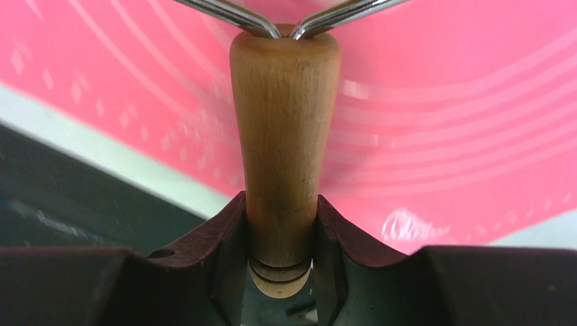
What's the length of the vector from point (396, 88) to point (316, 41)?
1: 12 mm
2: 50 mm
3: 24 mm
2: 50 mm
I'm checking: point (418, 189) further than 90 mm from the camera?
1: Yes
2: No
1: Yes
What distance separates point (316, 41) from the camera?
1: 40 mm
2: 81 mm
2: 81 mm
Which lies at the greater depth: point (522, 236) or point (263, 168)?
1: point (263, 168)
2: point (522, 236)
2: point (522, 236)
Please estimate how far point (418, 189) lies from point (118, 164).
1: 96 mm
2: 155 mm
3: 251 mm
2: 155 mm
